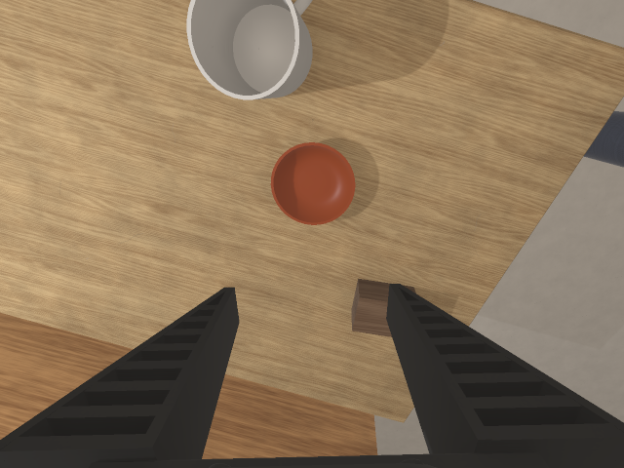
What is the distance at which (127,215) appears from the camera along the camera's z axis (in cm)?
38.8

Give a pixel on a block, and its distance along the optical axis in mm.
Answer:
(371, 307), 361 mm

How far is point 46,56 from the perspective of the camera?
1.032ft

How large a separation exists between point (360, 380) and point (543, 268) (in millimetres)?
1091

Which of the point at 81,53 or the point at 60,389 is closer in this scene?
the point at 81,53

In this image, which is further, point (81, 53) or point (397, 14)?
point (81, 53)

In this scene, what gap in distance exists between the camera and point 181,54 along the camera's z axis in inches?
11.85

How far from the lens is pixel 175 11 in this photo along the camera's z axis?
286mm

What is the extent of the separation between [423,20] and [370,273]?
27.2 cm

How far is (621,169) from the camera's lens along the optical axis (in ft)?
3.26

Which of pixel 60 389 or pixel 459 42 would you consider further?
pixel 60 389

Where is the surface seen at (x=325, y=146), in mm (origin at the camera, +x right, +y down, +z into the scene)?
(13, -89, 305)

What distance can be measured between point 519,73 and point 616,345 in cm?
164.1

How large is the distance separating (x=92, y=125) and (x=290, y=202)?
242mm

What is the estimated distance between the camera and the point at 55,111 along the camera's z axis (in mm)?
339

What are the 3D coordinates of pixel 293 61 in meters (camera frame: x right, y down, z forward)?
(-0.013, -0.123, 0.213)

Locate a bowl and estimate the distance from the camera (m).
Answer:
(313, 183), 0.341 m

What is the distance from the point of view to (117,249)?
1.352 ft

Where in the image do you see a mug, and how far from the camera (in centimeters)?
(251, 46), 28.8 centimeters

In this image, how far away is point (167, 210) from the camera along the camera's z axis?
1.242ft
